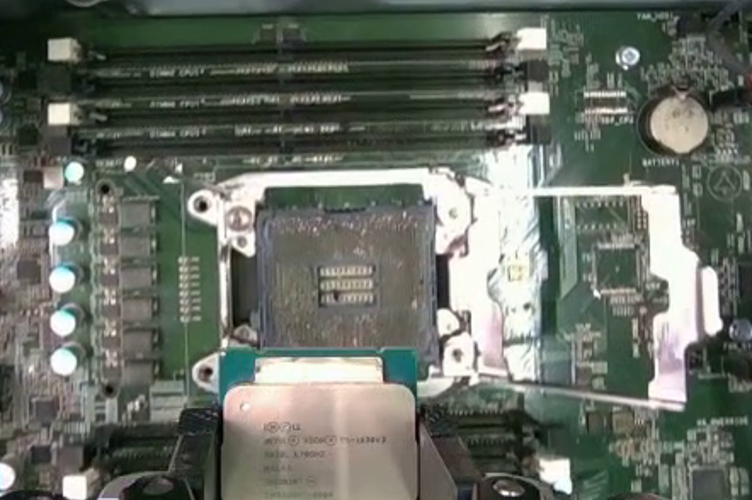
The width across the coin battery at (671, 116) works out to 2.3 cm.
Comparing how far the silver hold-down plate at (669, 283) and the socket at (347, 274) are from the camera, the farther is the socket.
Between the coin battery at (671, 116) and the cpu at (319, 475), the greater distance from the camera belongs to the coin battery.
